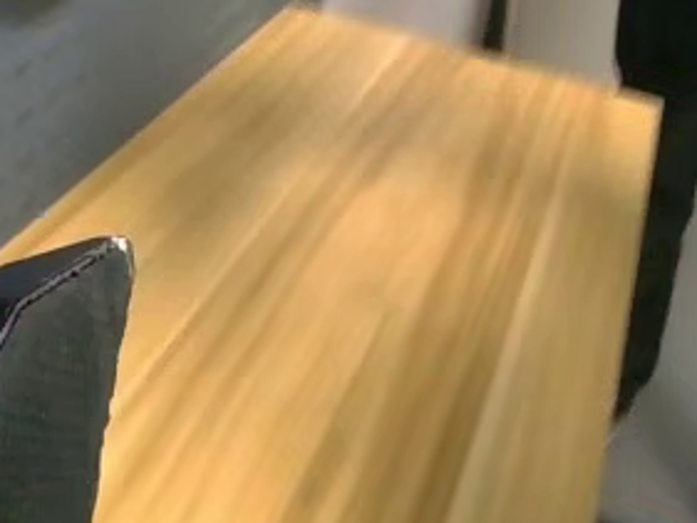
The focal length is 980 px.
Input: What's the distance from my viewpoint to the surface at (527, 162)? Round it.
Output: Roughly 22 in
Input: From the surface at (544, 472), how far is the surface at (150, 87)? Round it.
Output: Roughly 12 in
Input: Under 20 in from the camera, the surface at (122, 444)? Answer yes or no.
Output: Yes
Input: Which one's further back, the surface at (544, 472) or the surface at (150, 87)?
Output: The surface at (150, 87)
